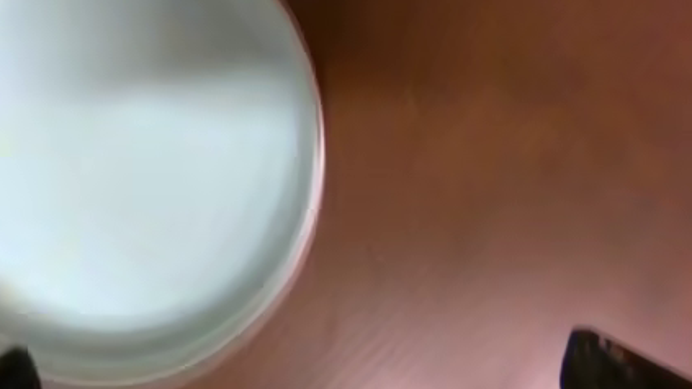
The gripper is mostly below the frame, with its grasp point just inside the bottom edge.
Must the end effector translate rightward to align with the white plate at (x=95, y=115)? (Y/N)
N
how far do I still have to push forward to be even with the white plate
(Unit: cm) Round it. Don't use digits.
fifteen centimetres
